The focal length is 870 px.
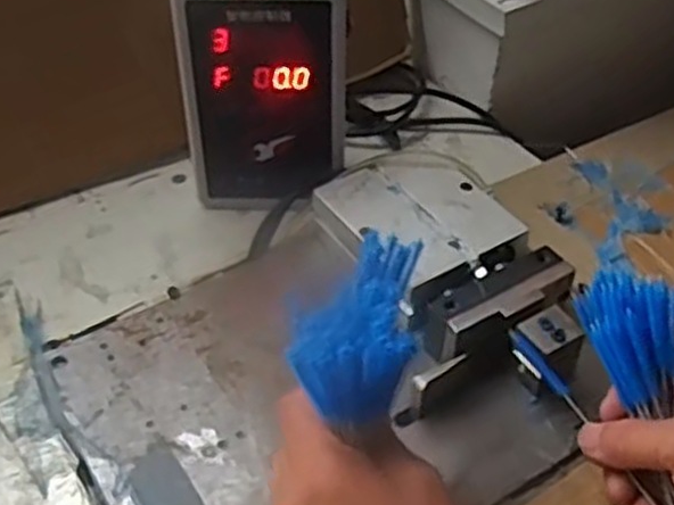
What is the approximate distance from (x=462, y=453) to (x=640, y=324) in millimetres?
120

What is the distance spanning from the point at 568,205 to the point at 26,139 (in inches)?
16.03

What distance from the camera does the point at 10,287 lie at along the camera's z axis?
589mm

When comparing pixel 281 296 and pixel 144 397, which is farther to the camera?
pixel 281 296

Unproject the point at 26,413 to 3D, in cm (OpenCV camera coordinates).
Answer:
(-18.1, 9.4, 51.0)

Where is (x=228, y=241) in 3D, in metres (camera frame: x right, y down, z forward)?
(-0.078, -0.008, 0.621)

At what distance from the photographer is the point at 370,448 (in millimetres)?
391

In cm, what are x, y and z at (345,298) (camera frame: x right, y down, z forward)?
(0.4, 2.2, 41.2)

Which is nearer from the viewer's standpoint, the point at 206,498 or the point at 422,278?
the point at 206,498

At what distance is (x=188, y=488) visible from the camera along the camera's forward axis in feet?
1.52

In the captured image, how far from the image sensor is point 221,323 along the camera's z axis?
0.55m

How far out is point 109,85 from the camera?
649mm

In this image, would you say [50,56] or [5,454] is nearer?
[5,454]

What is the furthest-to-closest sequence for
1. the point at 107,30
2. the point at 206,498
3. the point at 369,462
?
the point at 107,30 > the point at 206,498 > the point at 369,462

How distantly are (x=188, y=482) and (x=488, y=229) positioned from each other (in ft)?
0.79

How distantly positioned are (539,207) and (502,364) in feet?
0.56

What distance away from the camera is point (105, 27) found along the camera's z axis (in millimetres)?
633

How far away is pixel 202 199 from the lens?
2.114ft

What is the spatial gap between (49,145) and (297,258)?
8.55 inches

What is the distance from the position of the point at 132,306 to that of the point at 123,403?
0.09 meters

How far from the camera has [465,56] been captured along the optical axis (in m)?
0.73

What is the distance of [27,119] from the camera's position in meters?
0.64

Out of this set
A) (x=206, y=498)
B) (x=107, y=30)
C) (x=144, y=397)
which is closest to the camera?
(x=206, y=498)
